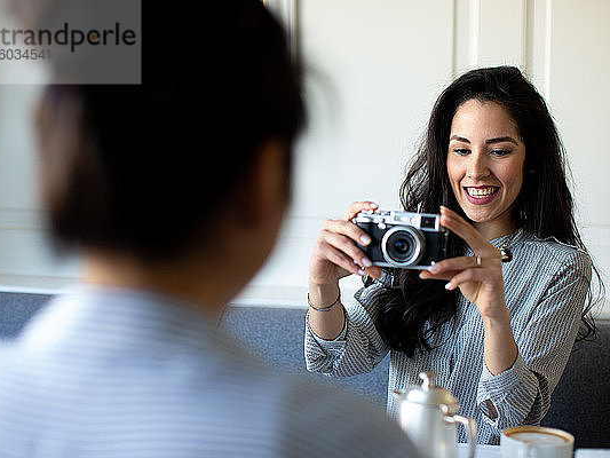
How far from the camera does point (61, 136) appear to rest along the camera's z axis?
1.69 ft

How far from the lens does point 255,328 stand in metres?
2.11

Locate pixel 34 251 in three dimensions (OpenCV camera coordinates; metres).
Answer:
(-0.80, 0.07, 2.51)

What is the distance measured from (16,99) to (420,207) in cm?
141

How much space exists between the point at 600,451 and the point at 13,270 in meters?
1.88

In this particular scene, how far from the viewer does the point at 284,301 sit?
213 centimetres

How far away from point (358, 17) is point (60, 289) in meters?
1.09

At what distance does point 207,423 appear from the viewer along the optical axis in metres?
0.45

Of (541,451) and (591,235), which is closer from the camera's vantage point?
(541,451)

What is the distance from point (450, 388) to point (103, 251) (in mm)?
1120

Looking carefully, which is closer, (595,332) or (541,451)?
(541,451)

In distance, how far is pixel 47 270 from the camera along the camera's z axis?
8.16ft

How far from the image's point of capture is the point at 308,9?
2.25 meters

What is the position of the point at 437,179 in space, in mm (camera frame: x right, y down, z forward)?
(262, -98, 1670)

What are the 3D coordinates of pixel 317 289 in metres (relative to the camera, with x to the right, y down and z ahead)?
(0.02, 0.10, 1.47)

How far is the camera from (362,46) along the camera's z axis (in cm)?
223

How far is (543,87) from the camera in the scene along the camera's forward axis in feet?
6.94

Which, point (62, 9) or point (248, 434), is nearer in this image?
point (248, 434)

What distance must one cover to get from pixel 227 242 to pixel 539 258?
111 centimetres

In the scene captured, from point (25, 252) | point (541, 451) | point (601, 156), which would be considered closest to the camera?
point (541, 451)

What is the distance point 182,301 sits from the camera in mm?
518

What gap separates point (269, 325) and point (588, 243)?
824 millimetres

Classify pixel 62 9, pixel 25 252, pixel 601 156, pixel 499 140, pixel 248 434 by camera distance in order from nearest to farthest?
pixel 248 434 → pixel 62 9 → pixel 499 140 → pixel 601 156 → pixel 25 252
